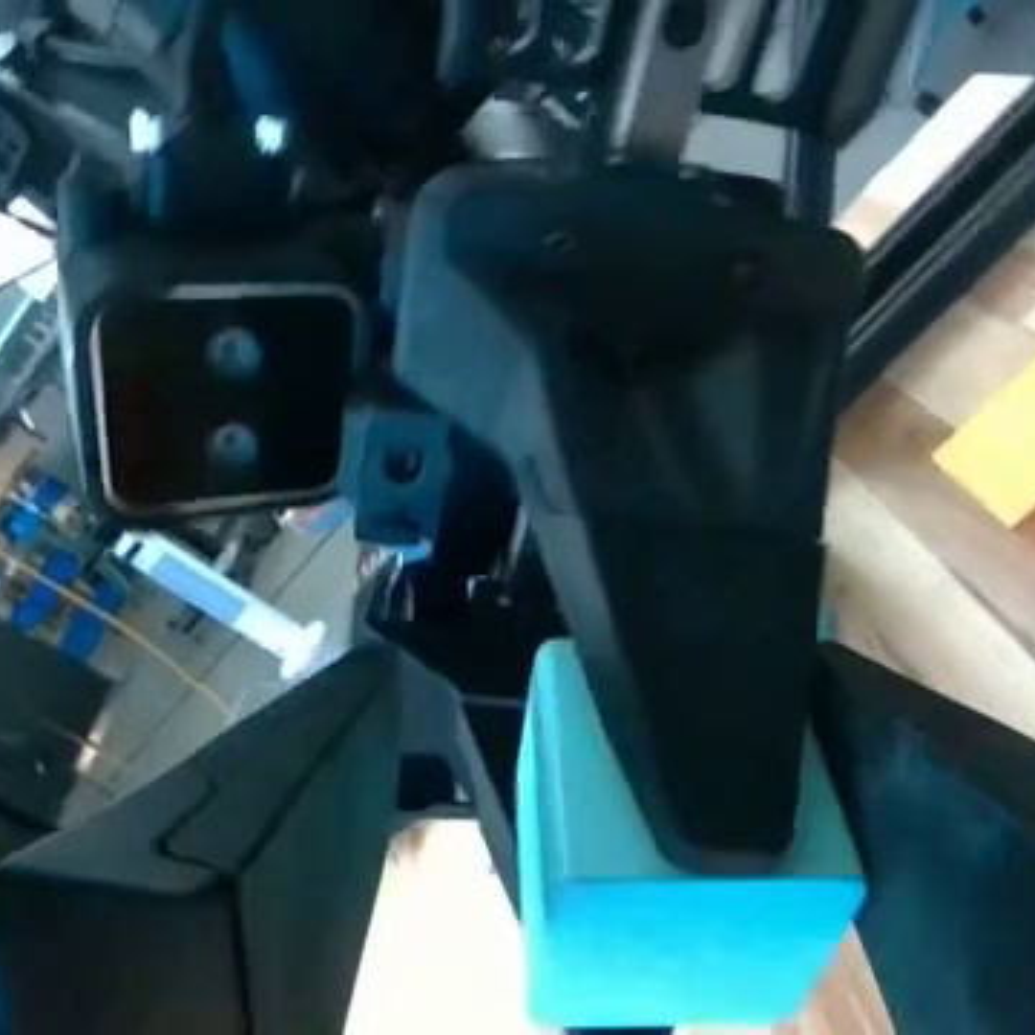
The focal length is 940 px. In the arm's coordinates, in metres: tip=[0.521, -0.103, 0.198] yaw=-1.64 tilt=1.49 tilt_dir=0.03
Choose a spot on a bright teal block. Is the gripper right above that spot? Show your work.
Bright teal block: at (685, 881)
Where the gripper would land: (609, 688)
Offset right in the image ≈ 0.004 m
Offset up in the image ≈ -0.029 m
Image right, in the arm's axes = (cos(yaw), sin(yaw)) = (cos(-1.64), sin(-1.64)) = (-0.069, -0.998)
Image up, in the arm's axes = (-sin(yaw), cos(yaw)) = (0.998, -0.069)
Move = offset right · image right + offset up · image up = 0.004 · (-0.069, -0.998) + (-0.029) · (0.998, -0.069) = (-0.029, -0.002) m
New position = tip + move = (0.521, -0.103) + (-0.029, -0.002) = (0.492, -0.105) m
Length of the move = √((-0.029)² + (-0.002)²) = 0.029 m
Lined up (within 0.02 m)? 0.029 ≥ 0.02, so no
